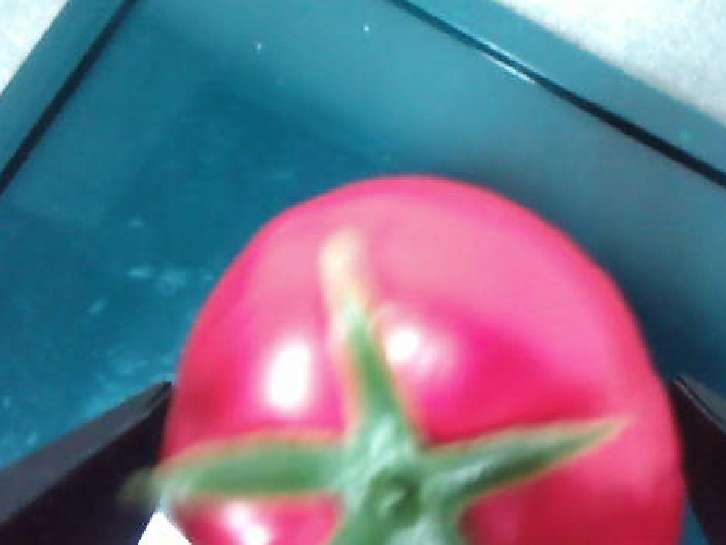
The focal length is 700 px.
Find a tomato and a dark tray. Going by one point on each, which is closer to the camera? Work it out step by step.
Tomato: at (420, 418), depth ≈ 8.0 cm
Dark tray: at (249, 55), depth ≈ 16.1 cm
Depths: 8.0 < 16.1
Closer: tomato
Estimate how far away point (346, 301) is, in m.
0.08
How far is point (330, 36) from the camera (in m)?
0.16
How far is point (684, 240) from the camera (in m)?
0.15
